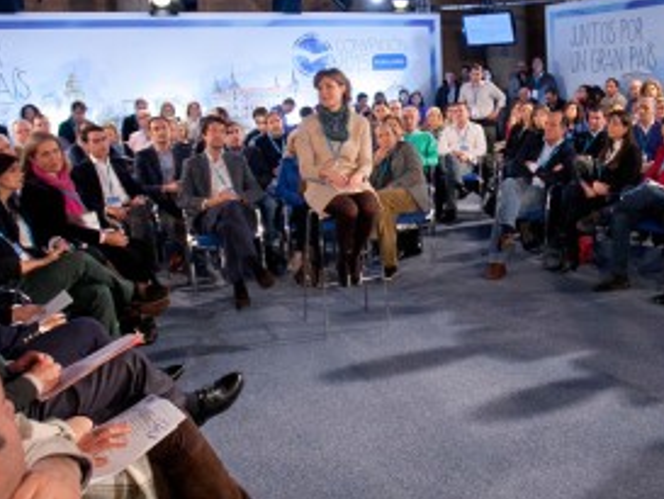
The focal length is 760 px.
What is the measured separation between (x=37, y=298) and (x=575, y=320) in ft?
10.1

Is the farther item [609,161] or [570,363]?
[609,161]

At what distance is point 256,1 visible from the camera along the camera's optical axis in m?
14.8

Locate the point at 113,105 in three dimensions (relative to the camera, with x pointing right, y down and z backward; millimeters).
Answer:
(-2992, -2028, -11583)

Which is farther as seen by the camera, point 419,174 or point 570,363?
point 419,174

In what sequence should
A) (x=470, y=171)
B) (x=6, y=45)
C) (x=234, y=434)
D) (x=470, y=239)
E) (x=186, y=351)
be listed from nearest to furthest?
(x=234, y=434) → (x=186, y=351) → (x=470, y=239) → (x=470, y=171) → (x=6, y=45)

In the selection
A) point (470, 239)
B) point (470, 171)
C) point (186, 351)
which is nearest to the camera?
point (186, 351)

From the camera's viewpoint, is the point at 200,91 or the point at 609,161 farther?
the point at 200,91

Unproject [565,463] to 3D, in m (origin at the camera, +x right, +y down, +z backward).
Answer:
(0.93, 0.85, -2.87)

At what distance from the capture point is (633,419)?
10.4 ft

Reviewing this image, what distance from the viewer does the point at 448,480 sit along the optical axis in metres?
2.89

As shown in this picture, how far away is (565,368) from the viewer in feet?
12.6

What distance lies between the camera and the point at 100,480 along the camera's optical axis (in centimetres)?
205

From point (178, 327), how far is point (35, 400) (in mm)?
3068

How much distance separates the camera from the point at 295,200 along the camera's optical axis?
616cm

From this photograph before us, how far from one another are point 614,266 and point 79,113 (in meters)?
7.26

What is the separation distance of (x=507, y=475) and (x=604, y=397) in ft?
2.83

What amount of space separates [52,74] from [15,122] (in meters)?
1.54

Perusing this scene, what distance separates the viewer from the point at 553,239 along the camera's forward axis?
20.5 feet

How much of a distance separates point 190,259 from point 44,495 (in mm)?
5264

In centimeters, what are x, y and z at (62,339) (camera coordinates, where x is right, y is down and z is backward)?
(-95, 33, -300)

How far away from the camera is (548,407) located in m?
3.41

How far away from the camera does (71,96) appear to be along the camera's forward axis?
11.4m
